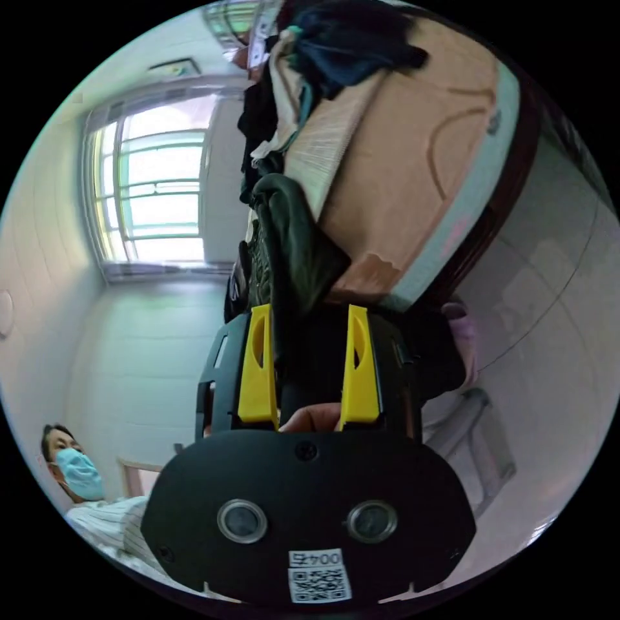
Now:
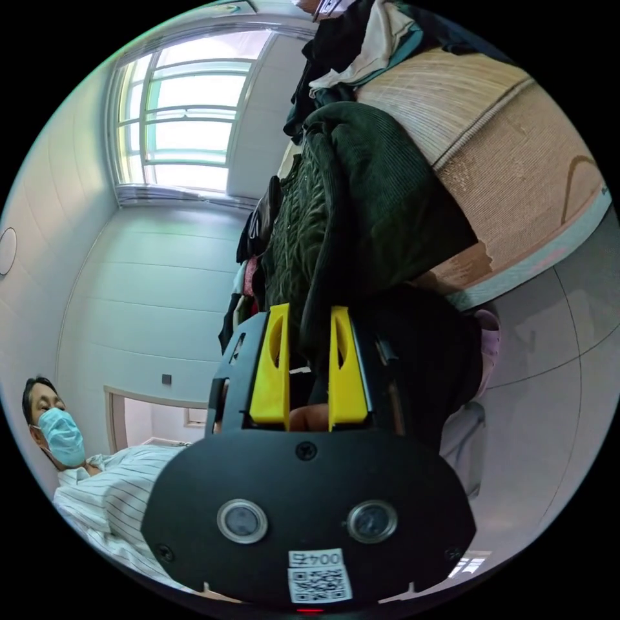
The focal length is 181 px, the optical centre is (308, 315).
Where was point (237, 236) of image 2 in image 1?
[221, 301]
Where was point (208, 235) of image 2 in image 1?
[194, 304]
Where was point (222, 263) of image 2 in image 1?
[211, 329]
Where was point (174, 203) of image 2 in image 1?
[157, 277]
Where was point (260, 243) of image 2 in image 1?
[241, 303]
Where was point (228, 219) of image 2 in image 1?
[211, 286]
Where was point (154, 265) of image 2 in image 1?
[147, 339]
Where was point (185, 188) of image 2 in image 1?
[166, 261]
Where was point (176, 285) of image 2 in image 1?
[172, 355]
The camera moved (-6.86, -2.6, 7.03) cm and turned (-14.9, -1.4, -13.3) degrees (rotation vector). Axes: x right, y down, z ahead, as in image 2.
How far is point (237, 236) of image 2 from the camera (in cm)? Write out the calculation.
Same point in image 1: (221, 301)
Lens distortion: too large to triangulate
Estimated depth ~ 228.6 cm
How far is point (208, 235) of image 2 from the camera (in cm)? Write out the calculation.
Same point in image 1: (194, 304)
Lens distortion: too large to triangulate
Estimated depth ~ 210.8 cm
